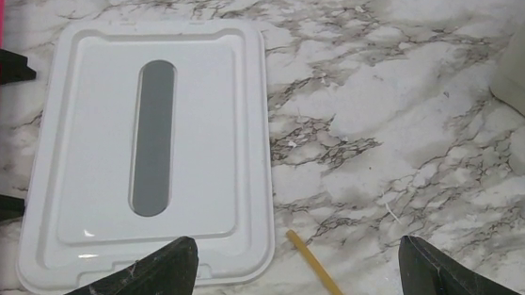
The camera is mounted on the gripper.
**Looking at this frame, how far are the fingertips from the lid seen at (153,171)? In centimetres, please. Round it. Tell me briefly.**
approx 27 cm

